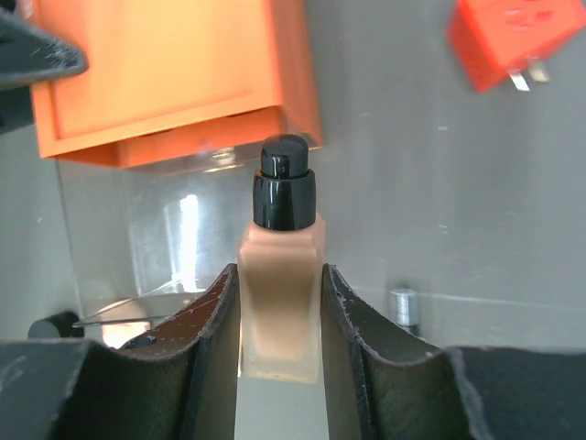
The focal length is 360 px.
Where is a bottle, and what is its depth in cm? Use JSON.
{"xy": [284, 240], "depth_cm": 13.1}
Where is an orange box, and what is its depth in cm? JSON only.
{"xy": [188, 77], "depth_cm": 20.3}
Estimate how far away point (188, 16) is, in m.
0.20
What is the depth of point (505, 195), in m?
0.30
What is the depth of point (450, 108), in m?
0.30
